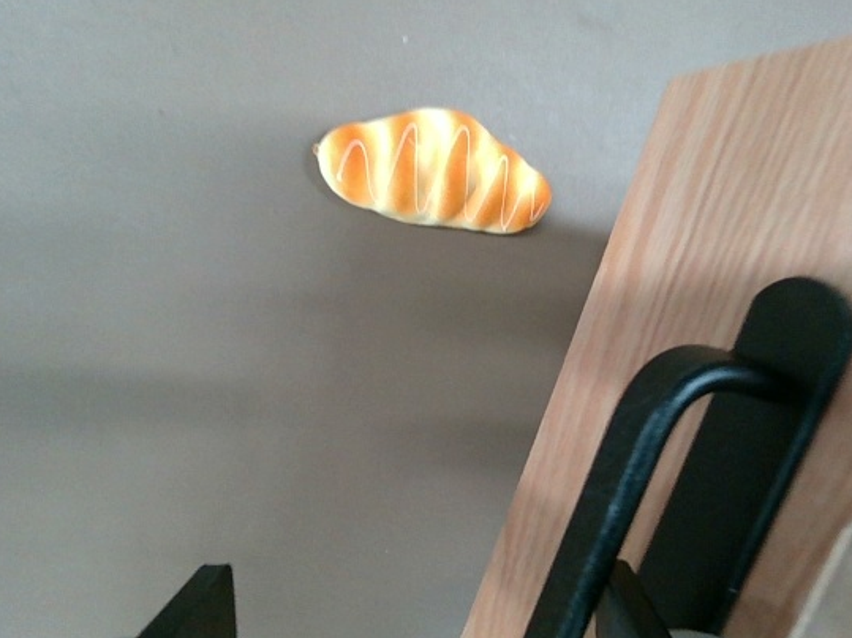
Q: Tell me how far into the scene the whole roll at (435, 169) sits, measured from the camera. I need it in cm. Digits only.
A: 32.2
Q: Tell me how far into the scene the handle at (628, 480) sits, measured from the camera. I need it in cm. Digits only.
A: 12.8
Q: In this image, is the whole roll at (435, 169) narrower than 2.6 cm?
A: No.
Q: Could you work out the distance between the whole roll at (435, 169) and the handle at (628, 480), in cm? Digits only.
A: 23.3
